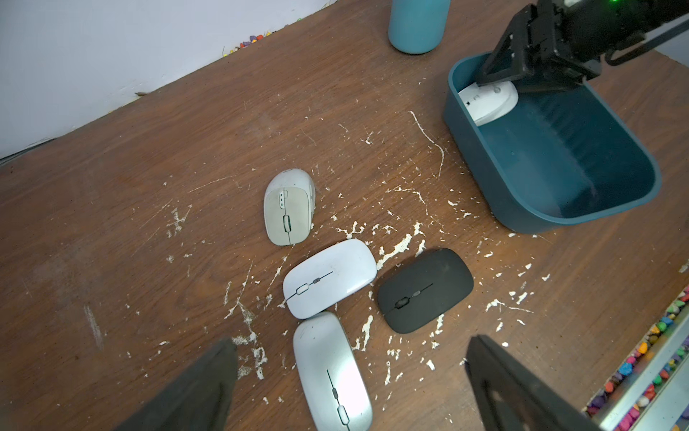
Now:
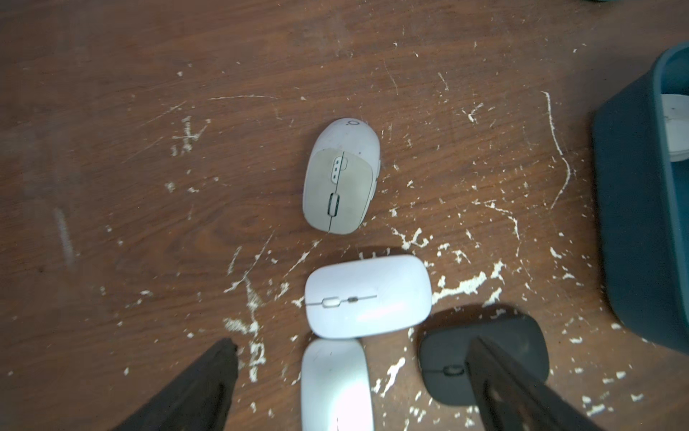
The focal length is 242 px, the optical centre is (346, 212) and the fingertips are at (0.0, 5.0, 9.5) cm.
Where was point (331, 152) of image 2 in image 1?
[276, 191]
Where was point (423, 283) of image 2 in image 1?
[365, 253]
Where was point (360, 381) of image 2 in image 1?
[341, 342]
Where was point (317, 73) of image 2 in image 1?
[259, 151]
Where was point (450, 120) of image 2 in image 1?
[355, 148]
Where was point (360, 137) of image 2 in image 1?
[293, 175]
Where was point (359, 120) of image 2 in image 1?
[294, 168]
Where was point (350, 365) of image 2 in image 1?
[329, 332]
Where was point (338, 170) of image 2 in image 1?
[283, 199]
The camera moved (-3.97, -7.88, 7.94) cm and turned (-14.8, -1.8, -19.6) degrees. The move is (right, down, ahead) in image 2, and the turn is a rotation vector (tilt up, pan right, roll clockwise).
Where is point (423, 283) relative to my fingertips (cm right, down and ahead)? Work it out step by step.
In image 1: (365, 253)
Lens distortion: small
With the camera's turn undone = (365, 253) rotated by (14.8, 1.8, 19.6) degrees = (368, 197)
Shift in y = 197 − 283 = -86 px
Pixels from centre = 197 − 212 = -15 px
Depth = (focal length × move down − pixels from centre × move ahead) / shift = (242 × (-7.88) − (-15) × 7.94) / (-86) = (-1906.96 − (-119.1)) / (-86) = -1787.86 / (-86) = 20.8 cm
Right of the camera ≈ 6.6 cm
Down from the camera ≈ 5.7 cm
From the fingertips = (right, down, depth) − fingertips = (6.6, 5.7, 20.8) − (0.0, 5.0, 9.5) = (6.6, 0.7, 11.3) cm
Would closing now pinch that exact spot? no
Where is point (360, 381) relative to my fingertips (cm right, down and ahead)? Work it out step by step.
In image 1: (341, 342)
Lens distortion: small
With the camera's turn undone = (341, 342) rotated by (14.8, 1.8, 19.6) degrees = (319, 264)
Shift in y = 264 − 381 = -117 px
Pixels from centre = 264 − 212 = 52 px
Depth = (focal length × move down − pixels from centre × move ahead) / shift = (242 × (-7.88) − 52 × 7.94) / (-117) = (-1906.96 − 412.88) / (-117) = -2319.84 / (-117) = 19.8 cm
Right of the camera ≈ 1.2 cm
Down from the camera ≈ 13.0 cm
From the fingertips = (right, down, depth) − fingertips = (1.2, 13.0, 19.8) − (0.0, 5.0, 9.5) = (1.2, 8.0, 10.3) cm
Would closing now pinch that exact spot? no
